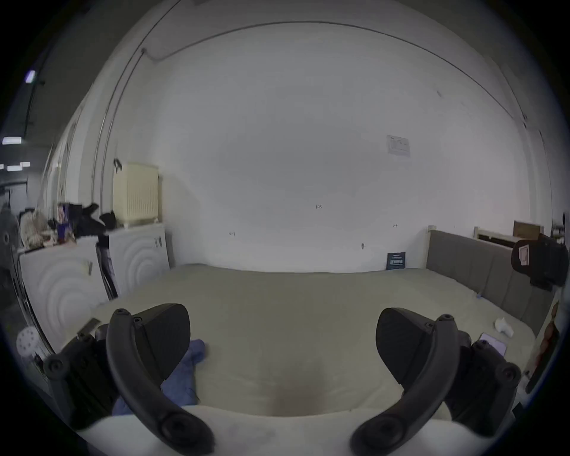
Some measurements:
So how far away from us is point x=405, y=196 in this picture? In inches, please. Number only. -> 42.4
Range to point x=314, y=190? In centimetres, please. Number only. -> 114.6
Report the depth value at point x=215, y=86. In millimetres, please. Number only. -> 1092
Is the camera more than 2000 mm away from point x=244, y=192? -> no
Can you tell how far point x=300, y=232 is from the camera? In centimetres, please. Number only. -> 118.7
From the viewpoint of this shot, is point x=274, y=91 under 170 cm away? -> yes
